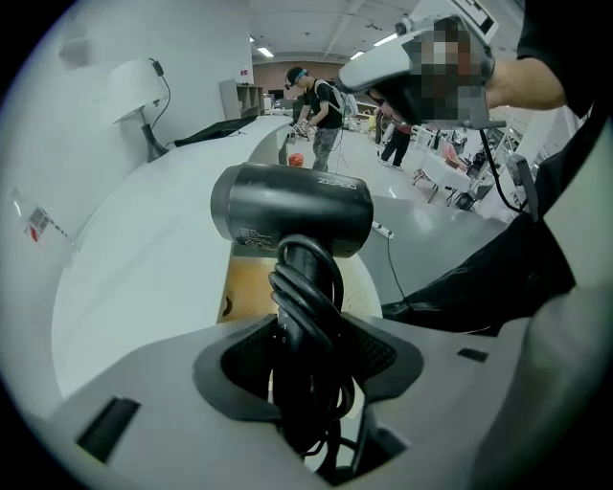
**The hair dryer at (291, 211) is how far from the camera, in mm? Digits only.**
108

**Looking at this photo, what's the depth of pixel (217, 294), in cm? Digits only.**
11.0

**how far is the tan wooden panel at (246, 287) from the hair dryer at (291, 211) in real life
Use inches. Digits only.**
11.2

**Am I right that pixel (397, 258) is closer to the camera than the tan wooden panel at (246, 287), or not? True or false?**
false

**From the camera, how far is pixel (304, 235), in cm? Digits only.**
10.8

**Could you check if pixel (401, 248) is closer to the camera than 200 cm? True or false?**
true

